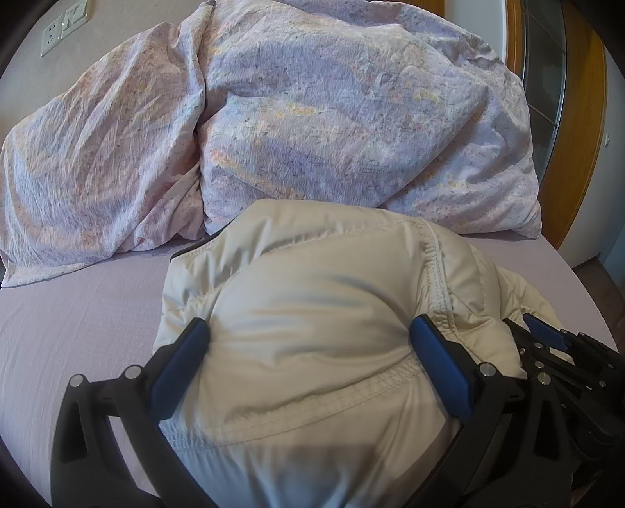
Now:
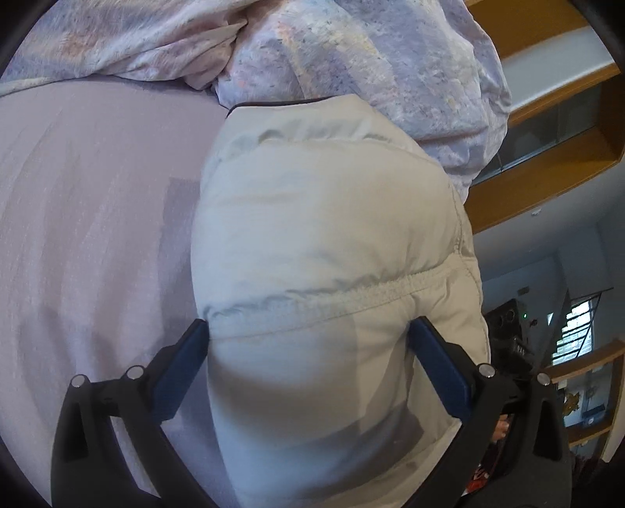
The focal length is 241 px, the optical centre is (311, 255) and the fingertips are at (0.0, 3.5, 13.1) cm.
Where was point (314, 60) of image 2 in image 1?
[258, 162]
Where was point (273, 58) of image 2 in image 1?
[225, 183]
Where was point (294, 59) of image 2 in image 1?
[241, 174]
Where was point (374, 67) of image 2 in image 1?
[320, 126]
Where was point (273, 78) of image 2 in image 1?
[238, 201]
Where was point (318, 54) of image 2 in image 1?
[257, 155]
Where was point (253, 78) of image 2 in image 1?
[223, 210]
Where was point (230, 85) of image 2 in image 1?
[213, 225]
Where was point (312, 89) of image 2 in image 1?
[279, 189]
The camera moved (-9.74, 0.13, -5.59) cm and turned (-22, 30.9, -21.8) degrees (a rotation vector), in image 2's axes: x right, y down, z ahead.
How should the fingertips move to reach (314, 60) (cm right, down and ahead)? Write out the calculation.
Match in image 1: (258, 162)
Lens distortion: large, but it has little effect on this depth
Without the rotation = (258, 162) rotated by (22, -30.9, 21.8) degrees = (133, -95)
Shift in x = 133 - 314 = -181 px
Pixels from centre = 133 - 311 = -178 px
Depth = (focal length × move right - pixels from centre × move ahead) / shift = (241 × (-9.74) - (-178) × (-5.59)) / (-181) = (-2347.34 - 995.02) / (-181) = -3342.36 / (-181) = 18.5 cm
Right of the camera ≈ 0.3 cm
Down from the camera ≈ -19.8 cm
Offset = (right, down, depth) - fingertips = (0.3, -19.8, 18.5) - (0.0, 3.5, 13.1) = (0.3, -23.3, 5.4) cm
Between the fingers? no
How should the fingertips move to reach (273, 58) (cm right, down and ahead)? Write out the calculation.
Match in image 1: (225, 183)
Lens distortion: large, but it has little effect on this depth
Without the rotation = (225, 183) rotated by (22, -30.9, 21.8) degrees = (46, -113)
Shift in x = 46 - 273 = -227 px
Pixels from centre = 46 - 311 = -265 px
Depth = (focal length × move right - pixels from centre × move ahead) / shift = (241 × (-9.74) - (-265) × (-5.59)) / (-227) = (-2347.34 - 1481.35) / (-227) = -3828.69 / (-227) = 16.9 cm
Right of the camera ≈ -3.6 cm
Down from the camera ≈ -18.7 cm
Offset = (right, down, depth) - fingertips = (-3.6, -18.7, 16.9) - (0.0, 3.5, 13.1) = (-3.6, -22.2, 3.8) cm
Between the fingers? no
